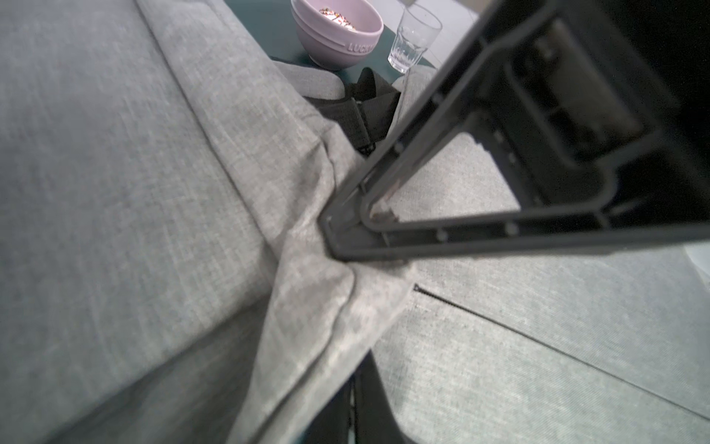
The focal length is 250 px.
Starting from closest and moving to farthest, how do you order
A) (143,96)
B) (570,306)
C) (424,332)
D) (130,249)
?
(130,249) < (143,96) < (424,332) < (570,306)

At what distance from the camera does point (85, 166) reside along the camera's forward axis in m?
0.08

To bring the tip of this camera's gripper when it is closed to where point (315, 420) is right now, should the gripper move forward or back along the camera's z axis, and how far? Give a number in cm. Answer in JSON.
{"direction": "back", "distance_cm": 3.5}

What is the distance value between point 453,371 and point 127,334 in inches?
5.02

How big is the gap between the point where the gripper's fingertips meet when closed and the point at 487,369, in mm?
75

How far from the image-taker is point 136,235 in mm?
77

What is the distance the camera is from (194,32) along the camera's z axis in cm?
11.0

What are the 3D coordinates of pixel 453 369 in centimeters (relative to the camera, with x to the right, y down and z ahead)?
(4.8, 6.8, 11.9)

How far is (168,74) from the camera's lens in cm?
10.7

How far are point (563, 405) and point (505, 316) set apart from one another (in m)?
0.05

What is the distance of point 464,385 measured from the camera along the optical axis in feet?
0.38

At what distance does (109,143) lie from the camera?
86mm

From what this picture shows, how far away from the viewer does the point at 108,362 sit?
6.7cm

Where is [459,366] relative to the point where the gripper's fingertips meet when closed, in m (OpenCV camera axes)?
(0.051, 0.017, 0.025)

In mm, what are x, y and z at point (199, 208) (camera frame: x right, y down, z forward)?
(-53, -3, 86)

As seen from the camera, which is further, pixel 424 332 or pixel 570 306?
pixel 570 306

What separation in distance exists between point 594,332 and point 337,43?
0.33 meters

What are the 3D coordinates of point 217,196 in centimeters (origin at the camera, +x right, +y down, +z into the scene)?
(-4.9, -0.7, 9.0)

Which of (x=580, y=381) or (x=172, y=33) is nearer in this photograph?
(x=172, y=33)

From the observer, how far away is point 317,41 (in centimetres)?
28.7

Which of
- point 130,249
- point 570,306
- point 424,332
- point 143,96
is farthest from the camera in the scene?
point 570,306

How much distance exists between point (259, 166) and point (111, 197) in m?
0.05

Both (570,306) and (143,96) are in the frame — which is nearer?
(143,96)

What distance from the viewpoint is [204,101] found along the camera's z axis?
100mm

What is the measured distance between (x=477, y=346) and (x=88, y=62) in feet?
0.68

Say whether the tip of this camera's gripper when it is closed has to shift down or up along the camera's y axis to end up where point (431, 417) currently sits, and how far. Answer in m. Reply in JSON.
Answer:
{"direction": "down", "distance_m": 0.032}
